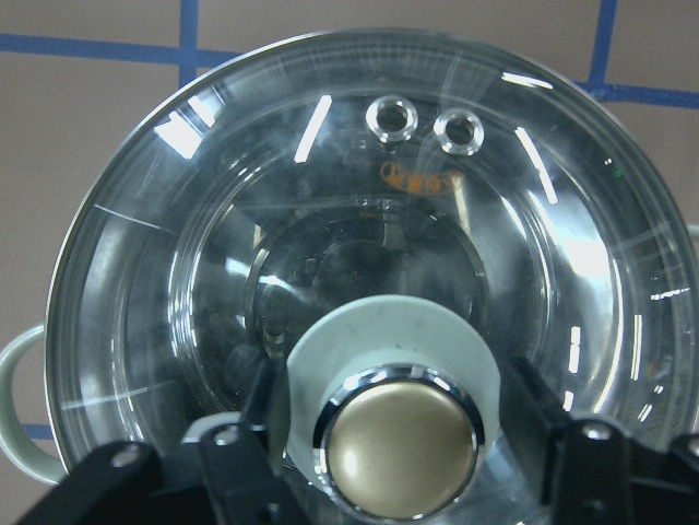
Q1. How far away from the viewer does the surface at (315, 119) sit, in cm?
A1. ~16.3 centimeters

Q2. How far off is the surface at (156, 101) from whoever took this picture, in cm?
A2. ~29.7 centimeters

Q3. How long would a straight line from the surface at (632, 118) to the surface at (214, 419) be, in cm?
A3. ~30.4 centimeters

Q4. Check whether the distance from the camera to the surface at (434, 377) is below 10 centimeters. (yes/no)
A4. no

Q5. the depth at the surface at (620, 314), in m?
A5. ~0.187 meters

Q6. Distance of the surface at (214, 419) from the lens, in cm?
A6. ~11.3 centimeters

